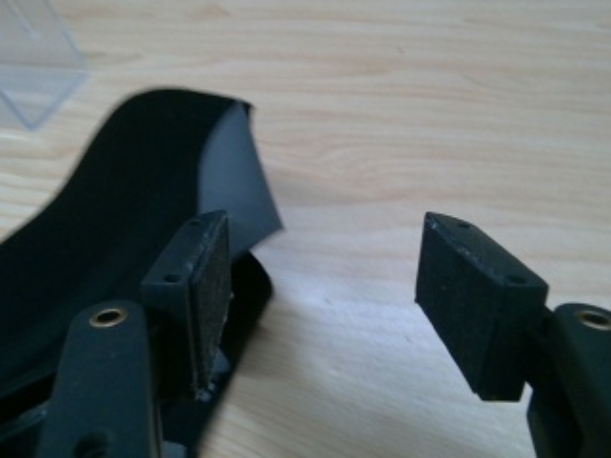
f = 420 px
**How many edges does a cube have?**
Twelve edges

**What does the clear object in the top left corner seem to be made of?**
Clear plastic

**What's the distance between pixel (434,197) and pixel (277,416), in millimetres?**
118

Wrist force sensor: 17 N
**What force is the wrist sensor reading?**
17 N

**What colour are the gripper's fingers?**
The gripper's fingers are black.

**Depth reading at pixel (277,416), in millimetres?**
147

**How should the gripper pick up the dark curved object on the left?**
Close gently on a thin edge of it and lift slowly, so it doesn't bend or slip.

